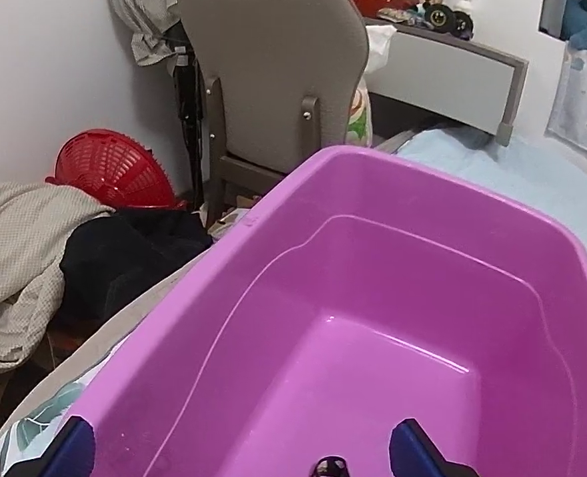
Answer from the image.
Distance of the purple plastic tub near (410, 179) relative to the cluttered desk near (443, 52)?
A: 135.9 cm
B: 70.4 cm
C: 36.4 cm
B

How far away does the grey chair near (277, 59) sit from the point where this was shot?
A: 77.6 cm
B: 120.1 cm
A

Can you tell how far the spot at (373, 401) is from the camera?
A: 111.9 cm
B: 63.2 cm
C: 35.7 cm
C

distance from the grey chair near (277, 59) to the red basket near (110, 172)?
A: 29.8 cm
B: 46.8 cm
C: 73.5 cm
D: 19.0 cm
B

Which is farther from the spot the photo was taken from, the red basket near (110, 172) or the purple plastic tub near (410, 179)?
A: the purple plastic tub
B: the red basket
B

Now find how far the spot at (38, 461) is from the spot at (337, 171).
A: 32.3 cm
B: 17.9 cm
A

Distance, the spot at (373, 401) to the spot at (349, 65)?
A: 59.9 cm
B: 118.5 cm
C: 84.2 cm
A

